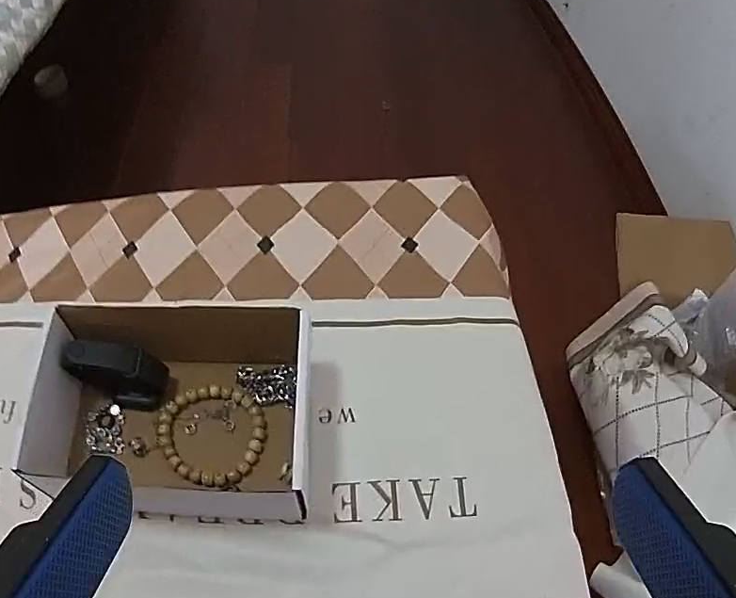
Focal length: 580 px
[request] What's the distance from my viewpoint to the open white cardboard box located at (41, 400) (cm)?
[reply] About 32.9 centimeters.
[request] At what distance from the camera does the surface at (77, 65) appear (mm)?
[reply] About 1371 millimeters.
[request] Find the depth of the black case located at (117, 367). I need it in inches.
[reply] About 14.0 inches.
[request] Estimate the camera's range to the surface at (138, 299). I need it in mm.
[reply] About 443 millimeters.
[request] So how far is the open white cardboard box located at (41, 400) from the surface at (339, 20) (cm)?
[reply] About 145.7 centimeters.
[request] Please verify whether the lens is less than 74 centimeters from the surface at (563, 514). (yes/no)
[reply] Yes.
